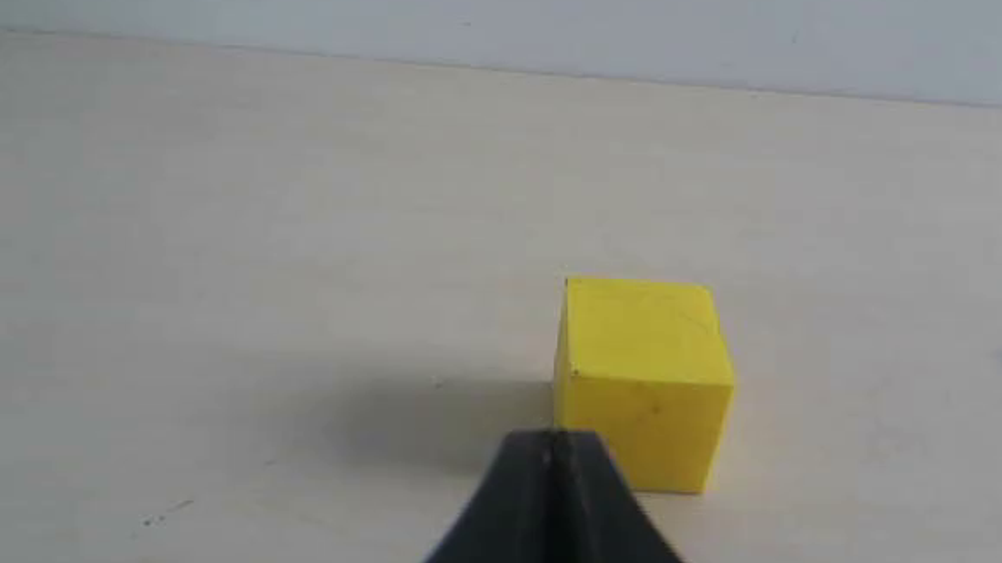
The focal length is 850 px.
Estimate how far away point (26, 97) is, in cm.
56.7
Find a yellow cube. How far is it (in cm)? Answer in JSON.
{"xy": [644, 375], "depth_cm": 30.8}
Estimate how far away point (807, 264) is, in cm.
48.0
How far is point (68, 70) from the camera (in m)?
0.605
